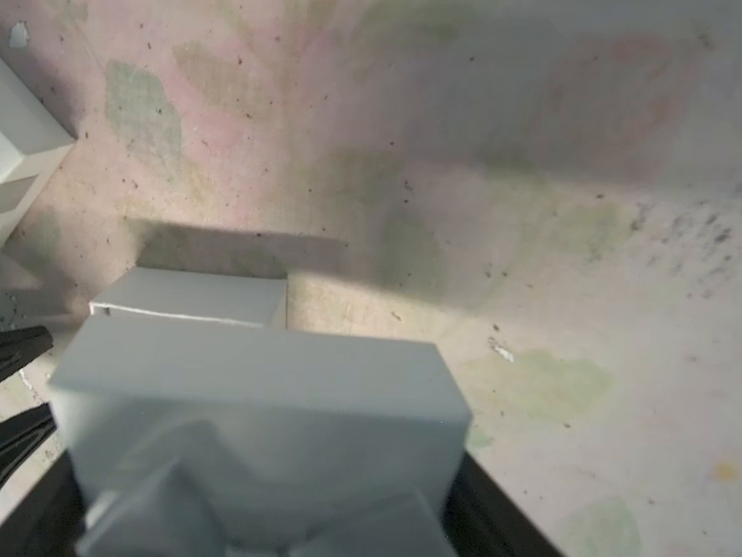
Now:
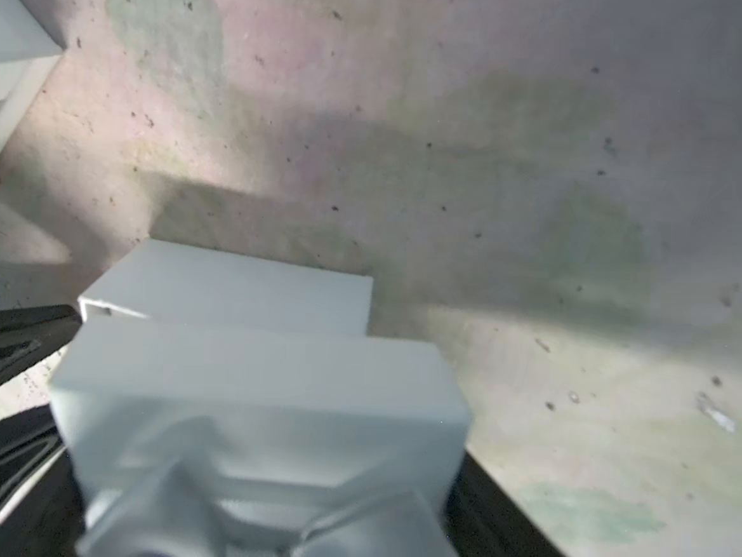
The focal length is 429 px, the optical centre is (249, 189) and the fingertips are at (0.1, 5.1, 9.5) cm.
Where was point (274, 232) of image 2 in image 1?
[221, 255]
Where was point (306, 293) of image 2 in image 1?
[242, 292]
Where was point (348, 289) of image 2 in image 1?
[272, 289]
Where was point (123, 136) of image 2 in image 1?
[116, 195]
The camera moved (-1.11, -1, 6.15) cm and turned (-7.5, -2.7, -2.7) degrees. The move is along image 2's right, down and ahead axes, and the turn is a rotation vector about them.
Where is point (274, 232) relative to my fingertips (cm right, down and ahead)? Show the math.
Same point in image 1: (221, 255)
Lens distortion: small, but non-square pixels can throw off triangulation
Depth ≈ 12.5 cm
Right of the camera = (x − centre x) × depth / focal length = (274 − 249) × 12.5 / 429 = 0.7 cm
Down from the camera = (y − centre y) × depth / focal length = (232 − 189) × 12.5 / 429 = 1.3 cm
Offset = (right, down, depth) − fingertips = (0.7, 1.3, 12.5) − (0.1, 5.1, 9.5) = (0.6, -3.8, 3.0) cm
Between the fingers? no
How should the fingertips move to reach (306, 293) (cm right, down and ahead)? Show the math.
Same point in image 1: (242, 292)
Lens distortion: small
Without the rotation = (242, 292) rotated by (7.5, 2.7, 2.7) degrees = (259, 234)
Shift in y = 234 − 293 = -59 px
Pixels from centre = 234 − 189 = 45 px
Depth = (focal length × move down − pixels from centre × move ahead) / shift = (429 × (-1) − 45 × 6.15) / (-59) = (-429 − 276.75) / (-59) = -705.75 / (-59) = 12.0 cm
Right of the camera ≈ 1.6 cm
Down from the camera ≈ 2.7 cm
Offset = (right, down, depth) − fingertips = (1.6, 2.7, 12.0) − (0.1, 5.1, 9.5) = (1.5, -2.4, 2.5) cm
Between the fingers? no
